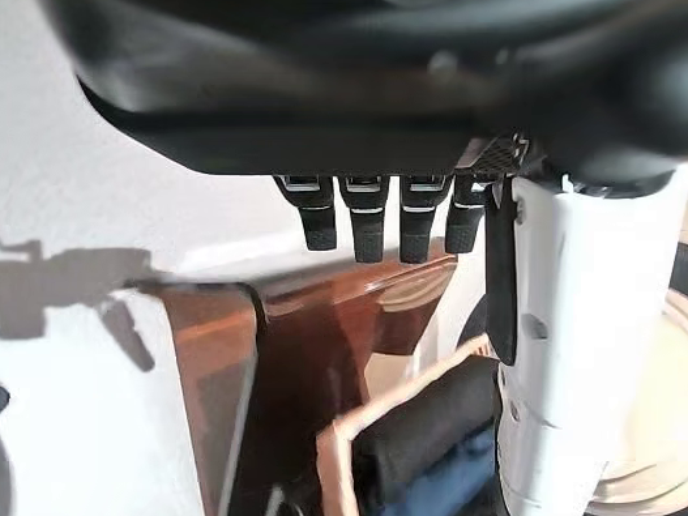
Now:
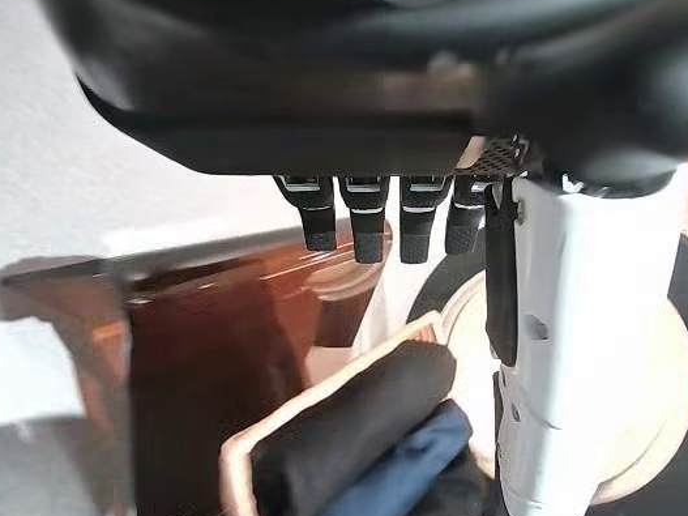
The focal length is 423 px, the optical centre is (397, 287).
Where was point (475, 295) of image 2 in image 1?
hidden
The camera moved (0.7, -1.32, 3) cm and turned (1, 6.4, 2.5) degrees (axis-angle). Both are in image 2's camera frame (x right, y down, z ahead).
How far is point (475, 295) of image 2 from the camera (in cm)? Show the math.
In image 1: hidden, so can't triangulate
Estimated depth ~ 57.0 cm
